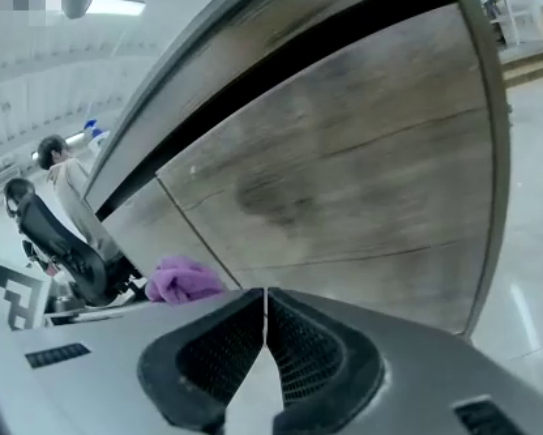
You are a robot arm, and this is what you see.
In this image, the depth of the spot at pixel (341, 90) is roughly 128 mm.
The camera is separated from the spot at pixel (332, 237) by 219 mm.
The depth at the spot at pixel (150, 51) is 2258 mm.
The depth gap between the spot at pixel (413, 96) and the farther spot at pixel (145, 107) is 76 mm.
